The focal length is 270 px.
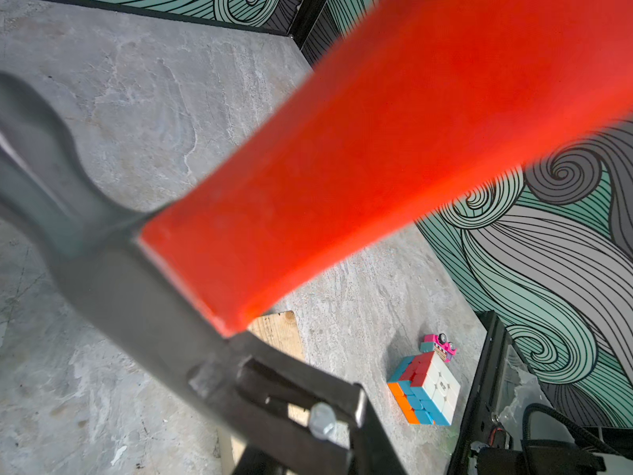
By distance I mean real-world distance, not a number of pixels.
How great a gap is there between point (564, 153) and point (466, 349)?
13.62 inches

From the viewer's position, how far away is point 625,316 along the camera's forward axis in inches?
17.85

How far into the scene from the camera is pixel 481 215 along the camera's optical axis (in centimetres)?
53.8

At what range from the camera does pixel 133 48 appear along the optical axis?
1.116ft

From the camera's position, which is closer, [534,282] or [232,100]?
[232,100]

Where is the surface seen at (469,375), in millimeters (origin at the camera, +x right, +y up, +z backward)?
(261, -220, -449)

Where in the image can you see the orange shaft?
(354, 164)

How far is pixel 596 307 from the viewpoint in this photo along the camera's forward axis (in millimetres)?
476

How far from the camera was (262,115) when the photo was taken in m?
0.423

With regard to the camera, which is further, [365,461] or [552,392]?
[552,392]

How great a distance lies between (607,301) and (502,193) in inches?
9.74

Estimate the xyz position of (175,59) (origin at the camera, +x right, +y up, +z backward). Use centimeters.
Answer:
(-19.3, 22.7, -37.0)

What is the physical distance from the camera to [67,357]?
19.7cm

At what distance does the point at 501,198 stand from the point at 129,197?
592mm

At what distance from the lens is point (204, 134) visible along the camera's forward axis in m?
0.347

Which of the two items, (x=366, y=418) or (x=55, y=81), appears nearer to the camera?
(x=366, y=418)

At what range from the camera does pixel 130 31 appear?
1.146 feet

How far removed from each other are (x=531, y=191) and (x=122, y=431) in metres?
0.636
